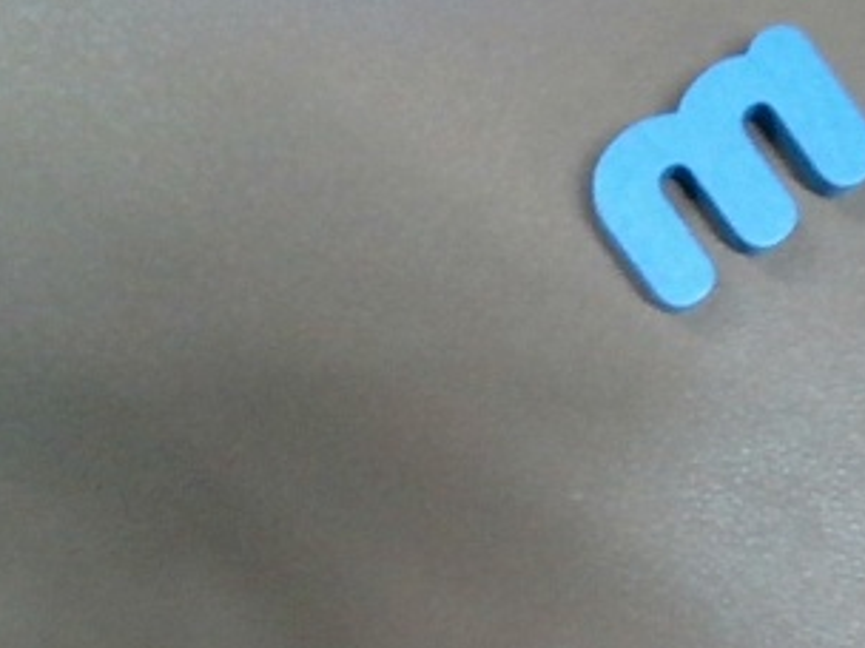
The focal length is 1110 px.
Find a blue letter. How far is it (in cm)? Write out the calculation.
Position in the image: (775, 86)
Edge pixels: (618, 247), (840, 85)
Apparent size = sqrt((840 - 618)^2 + (247 - 85)^2) = 275 px
Actual size: about 3.7 cm
Distance = focal length * actual size / apparent size = 1110 * 3.7 / 275 = 14.9 cm
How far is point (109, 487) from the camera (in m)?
0.153
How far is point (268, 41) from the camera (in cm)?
15.0
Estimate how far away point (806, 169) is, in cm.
15.1
